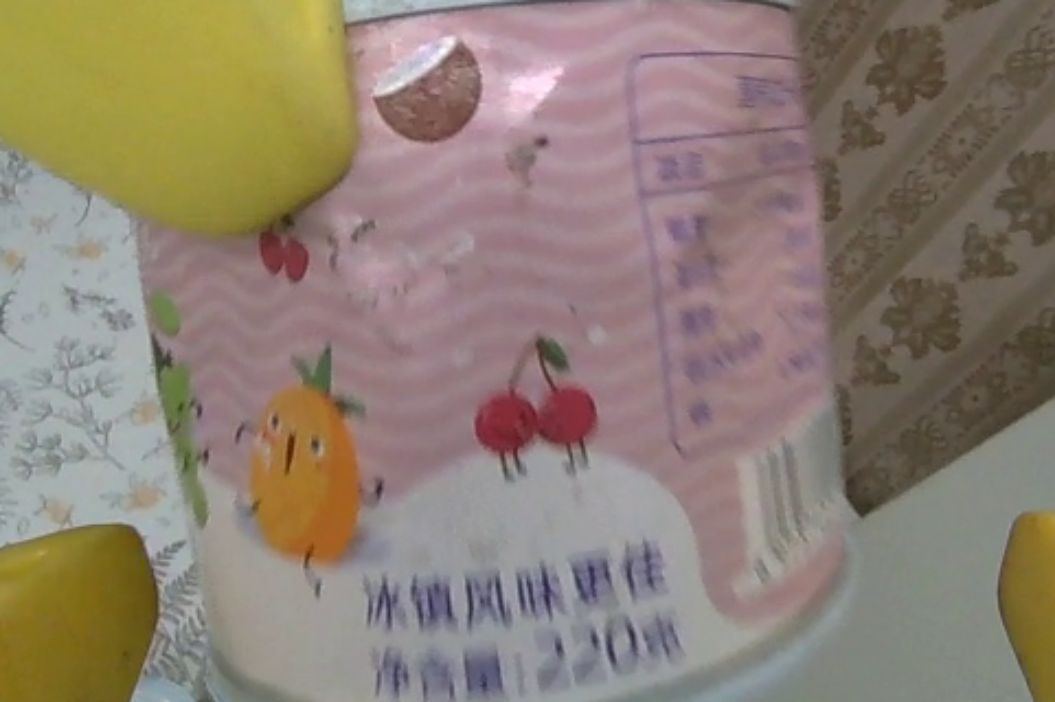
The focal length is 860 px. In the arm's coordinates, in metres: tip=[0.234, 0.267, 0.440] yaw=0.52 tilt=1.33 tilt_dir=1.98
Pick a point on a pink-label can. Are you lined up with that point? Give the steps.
Pink-label can: at (501, 409)
Going straight down, the gripper lands at: (578, 560)
Gap right in the image ≈ -0.019 m
Gap up in the image ≈ -0.007 m (measured parallel to the ground, though from here the point appears above the landing spot)
Image right, in the arm's axes = (cos(yaw), sin(yaw)) = (cos(0.52), sin(0.52)) = (0.868, 0.497)
Image up, in the arm's axes = (-sin(yaw), cos(yaw)) = (-0.497, 0.868)
Move = gap right * image right + gap up * image up = -0.019 * (0.868, 0.497) + (-0.007) * (-0.497, 0.868) = (-0.013, -0.016) m
Target = tip + move = (0.234, 0.267) + (-0.013, -0.016) = (0.221, 0.251) m
Length of the move = sqrt((-0.013)^2 + (-0.016)^2) = 0.021 m
Lined up (within 0.02 m)? 0.021 >= 0.02, so no
